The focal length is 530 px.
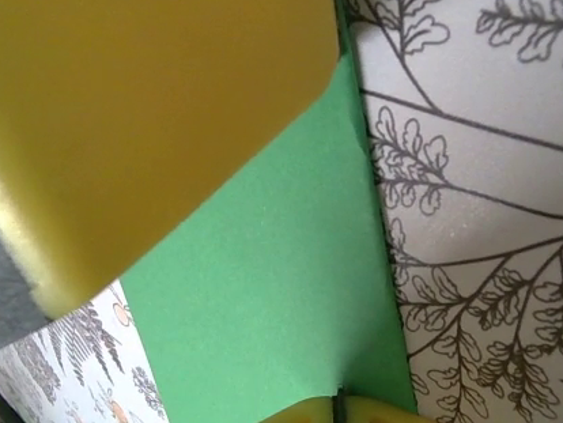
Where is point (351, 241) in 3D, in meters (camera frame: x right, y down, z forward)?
(0.010, 0.004, 0.075)

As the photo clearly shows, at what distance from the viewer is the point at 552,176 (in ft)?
0.165

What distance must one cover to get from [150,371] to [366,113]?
0.412 feet

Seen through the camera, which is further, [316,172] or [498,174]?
[316,172]

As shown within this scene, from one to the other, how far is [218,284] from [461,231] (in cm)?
6.0

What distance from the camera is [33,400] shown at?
357 mm

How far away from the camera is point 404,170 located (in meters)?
0.064

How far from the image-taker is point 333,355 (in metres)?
0.089

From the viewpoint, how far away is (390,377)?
8.0 centimetres

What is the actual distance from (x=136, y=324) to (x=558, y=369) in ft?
0.388

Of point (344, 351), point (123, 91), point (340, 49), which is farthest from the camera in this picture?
point (344, 351)

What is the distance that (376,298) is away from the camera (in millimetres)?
76

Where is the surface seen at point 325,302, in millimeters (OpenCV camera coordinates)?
(7, 15, 85)

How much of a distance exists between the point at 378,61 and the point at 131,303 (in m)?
0.109

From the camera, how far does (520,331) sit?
0.060 meters

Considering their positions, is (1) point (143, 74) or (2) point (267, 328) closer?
(1) point (143, 74)

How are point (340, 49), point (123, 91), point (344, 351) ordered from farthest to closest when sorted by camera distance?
1. point (344, 351)
2. point (340, 49)
3. point (123, 91)

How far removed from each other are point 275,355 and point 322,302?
23mm

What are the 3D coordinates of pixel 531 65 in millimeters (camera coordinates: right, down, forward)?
(24, -14, 48)

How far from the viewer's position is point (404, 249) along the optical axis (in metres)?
0.069

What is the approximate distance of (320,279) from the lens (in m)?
0.084

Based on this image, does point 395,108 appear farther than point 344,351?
No
